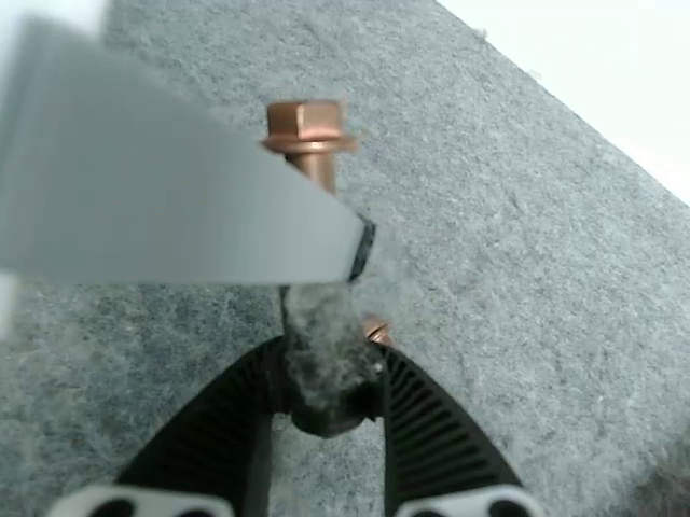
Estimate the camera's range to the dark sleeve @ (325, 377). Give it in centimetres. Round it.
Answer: 11cm
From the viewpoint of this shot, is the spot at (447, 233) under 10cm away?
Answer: no
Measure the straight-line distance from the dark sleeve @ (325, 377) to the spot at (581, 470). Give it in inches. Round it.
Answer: 6in
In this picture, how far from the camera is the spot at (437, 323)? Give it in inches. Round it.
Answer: 9in
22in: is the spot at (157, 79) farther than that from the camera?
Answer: no
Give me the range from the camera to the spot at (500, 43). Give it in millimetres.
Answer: 432mm
